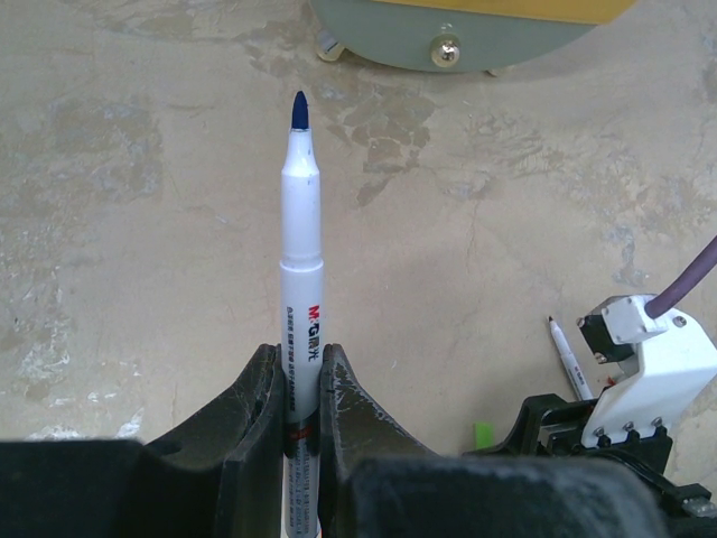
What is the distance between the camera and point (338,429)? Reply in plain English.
8 centimeters from the camera.
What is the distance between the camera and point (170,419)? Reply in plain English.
31 centimeters from the camera.
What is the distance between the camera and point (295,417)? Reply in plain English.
12 centimeters from the camera.
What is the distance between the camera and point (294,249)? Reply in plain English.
10 centimeters from the camera.
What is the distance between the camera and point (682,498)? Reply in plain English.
23 centimeters from the camera.
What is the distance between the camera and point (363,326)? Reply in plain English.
36 centimeters from the camera.
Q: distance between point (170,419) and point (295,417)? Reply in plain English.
Around 23 centimeters.
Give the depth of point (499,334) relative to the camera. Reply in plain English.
Point (499,334) sits about 39 centimeters away.
